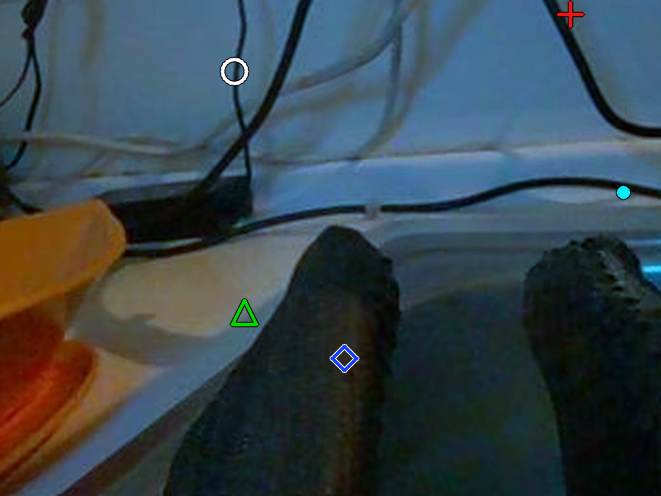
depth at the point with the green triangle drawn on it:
407 mm.
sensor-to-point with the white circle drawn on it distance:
541 mm.
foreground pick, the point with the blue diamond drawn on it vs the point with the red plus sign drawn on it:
The point with the blue diamond drawn on it.
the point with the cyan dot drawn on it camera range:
432 mm.
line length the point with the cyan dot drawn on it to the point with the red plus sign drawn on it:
109 mm.
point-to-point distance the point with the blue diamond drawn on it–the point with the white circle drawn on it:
492 mm.
